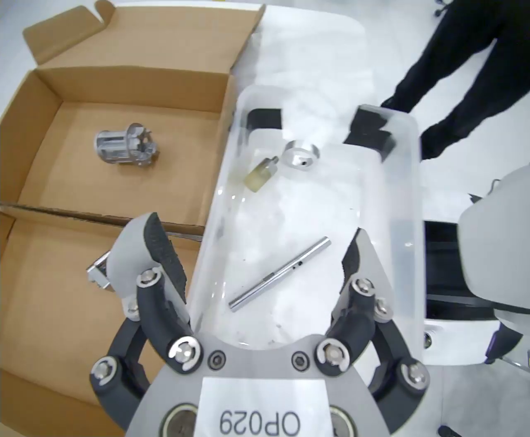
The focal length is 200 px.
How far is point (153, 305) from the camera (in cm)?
7.1
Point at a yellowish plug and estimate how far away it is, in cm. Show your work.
Pixel: (261, 174)
Edge pixels: (247, 188), (277, 156)
Span in the image = sqrt((277 - 247)^2 + (188 - 156)^2) = 44 px
Real span ≈ 6.5 cm
Distance from the camera = focal length * real span / span in the image = 200 * 6.5 / 44 = 29.5 cm
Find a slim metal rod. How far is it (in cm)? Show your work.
Pixel: (282, 272)
Edge pixels: (230, 308), (330, 239)
Span in the image = sqrt((330 - 230)^2 + (308 - 239)^2) = 121 px
Real span ≈ 15.6 cm
Distance from the camera = focal length * real span / span in the image = 200 * 15.6 / 121 = 25.8 cm
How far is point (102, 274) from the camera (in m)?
0.229
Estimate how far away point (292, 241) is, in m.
0.270
